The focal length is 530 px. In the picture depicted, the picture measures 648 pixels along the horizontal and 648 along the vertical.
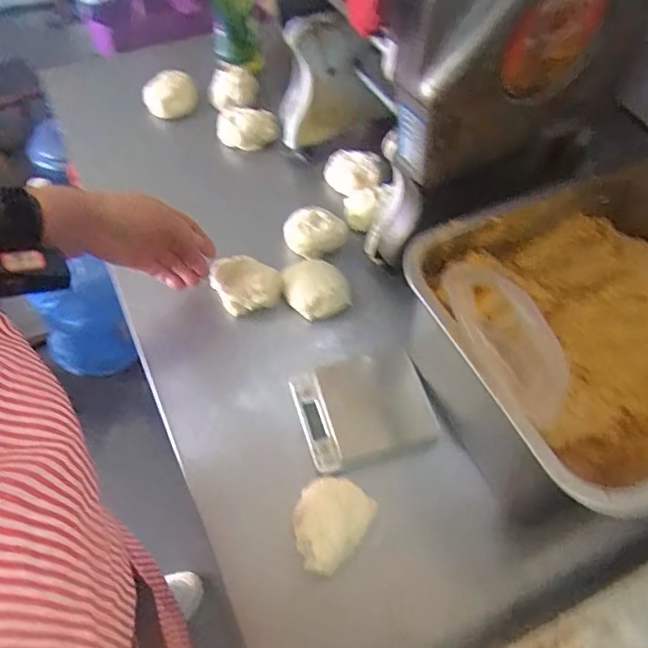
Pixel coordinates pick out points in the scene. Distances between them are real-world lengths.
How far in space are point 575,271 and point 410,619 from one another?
1.285 feet

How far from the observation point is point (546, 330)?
0.981 feet

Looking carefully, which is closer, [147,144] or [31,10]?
[147,144]

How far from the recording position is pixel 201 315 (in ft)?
1.999

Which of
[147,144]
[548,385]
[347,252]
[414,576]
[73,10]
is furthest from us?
[73,10]

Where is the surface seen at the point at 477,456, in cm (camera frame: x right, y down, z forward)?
(14.4, 12.5, 49.7)

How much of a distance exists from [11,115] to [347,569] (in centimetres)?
172.3

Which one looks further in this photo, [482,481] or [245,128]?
[245,128]

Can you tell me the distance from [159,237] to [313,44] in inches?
11.29

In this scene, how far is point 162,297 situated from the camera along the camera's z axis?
24.23 inches

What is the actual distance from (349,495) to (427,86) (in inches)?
13.19

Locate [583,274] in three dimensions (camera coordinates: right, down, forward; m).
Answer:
(0.261, -0.050, 0.529)

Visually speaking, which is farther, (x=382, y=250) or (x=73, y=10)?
(x=73, y=10)

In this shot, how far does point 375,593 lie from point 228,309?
34.1cm

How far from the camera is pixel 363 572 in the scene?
569mm

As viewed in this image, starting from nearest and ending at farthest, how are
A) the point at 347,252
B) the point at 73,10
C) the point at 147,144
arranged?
1. the point at 347,252
2. the point at 147,144
3. the point at 73,10

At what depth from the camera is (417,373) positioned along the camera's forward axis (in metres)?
0.535

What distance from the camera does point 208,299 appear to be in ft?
2.004

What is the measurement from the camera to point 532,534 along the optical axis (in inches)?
18.91

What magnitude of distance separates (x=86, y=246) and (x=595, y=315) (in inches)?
19.47

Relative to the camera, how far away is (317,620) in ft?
1.900

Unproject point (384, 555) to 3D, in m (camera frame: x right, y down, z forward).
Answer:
(0.064, 0.245, 0.557)

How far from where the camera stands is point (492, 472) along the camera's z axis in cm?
49.0
